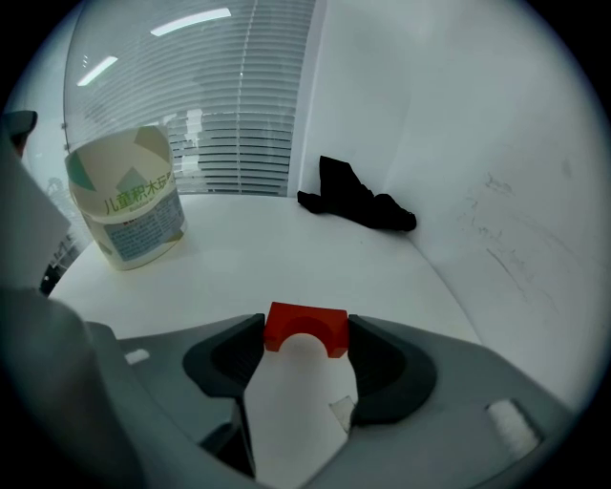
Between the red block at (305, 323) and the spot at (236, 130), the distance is 19.1 in.
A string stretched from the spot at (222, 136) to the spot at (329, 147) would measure 12.2 in.
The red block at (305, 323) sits 3.7 in from the camera.
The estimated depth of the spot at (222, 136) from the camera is 12.8 in.
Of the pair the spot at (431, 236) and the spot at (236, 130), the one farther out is the spot at (236, 130).
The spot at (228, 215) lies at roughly 11.7 in from the camera.
